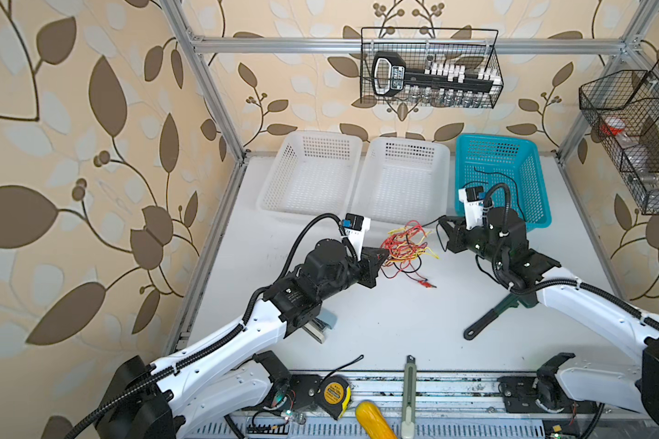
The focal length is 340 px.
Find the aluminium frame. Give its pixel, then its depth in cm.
(336, 402), 71.2 cm
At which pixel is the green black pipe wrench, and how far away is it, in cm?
(505, 305), 86.5 cm
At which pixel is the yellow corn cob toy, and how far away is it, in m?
(377, 428), 0.681 m
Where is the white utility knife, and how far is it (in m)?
(409, 368), 0.779 m
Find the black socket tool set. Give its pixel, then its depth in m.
(391, 76), 0.855 m
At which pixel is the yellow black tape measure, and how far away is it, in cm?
(333, 393), 72.4 cm
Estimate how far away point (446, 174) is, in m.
1.030
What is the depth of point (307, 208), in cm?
107.9
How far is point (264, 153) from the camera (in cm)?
122.8
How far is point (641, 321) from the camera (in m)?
0.457
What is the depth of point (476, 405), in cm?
73.9
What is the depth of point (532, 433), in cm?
71.0
